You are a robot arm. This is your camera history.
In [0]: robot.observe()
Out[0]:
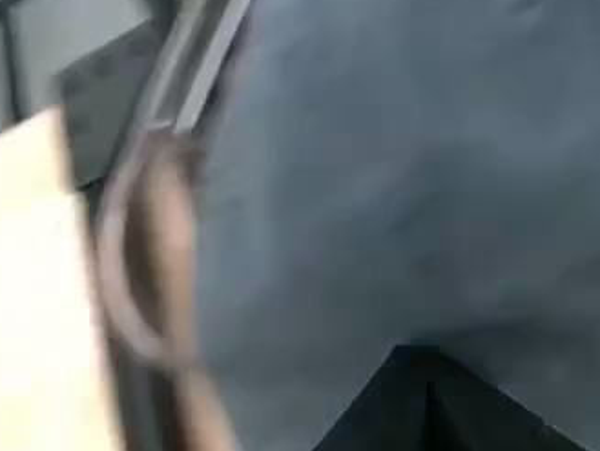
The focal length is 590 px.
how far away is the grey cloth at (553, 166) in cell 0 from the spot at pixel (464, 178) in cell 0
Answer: approx 15 mm
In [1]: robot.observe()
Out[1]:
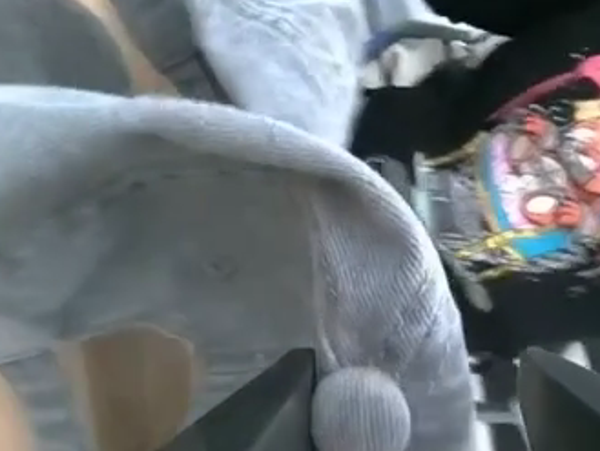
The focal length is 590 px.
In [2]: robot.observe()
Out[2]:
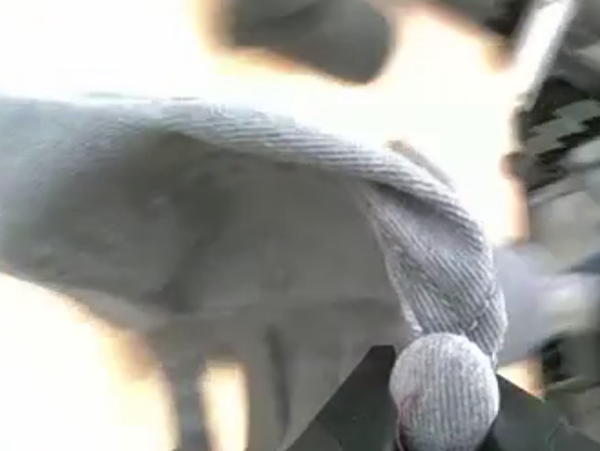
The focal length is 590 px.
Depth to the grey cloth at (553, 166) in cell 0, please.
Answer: Depth: 99 mm.
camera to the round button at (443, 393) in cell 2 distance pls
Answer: Its depth is about 75 mm.
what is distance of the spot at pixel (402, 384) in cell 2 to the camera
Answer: It's roughly 78 mm from the lens.
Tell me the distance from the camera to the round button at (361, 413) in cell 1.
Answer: That's 96 mm.
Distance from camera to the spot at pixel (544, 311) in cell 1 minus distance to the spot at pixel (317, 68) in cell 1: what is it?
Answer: 454 mm.
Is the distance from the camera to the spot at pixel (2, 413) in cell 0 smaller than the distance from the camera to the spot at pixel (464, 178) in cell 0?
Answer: No
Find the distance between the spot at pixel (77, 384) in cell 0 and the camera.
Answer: Estimated at 287 mm.
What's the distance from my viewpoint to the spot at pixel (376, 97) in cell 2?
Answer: That's 595 mm.
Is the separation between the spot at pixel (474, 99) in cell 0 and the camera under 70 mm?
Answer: No
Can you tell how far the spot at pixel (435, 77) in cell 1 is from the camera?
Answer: Approximately 733 mm.
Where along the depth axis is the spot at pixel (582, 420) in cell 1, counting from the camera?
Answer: I'd say 76 mm.
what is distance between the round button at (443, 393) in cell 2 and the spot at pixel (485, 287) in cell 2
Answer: 25 mm or so.
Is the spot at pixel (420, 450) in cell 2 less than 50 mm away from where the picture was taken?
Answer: No
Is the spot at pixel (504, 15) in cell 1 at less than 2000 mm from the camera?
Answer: Yes
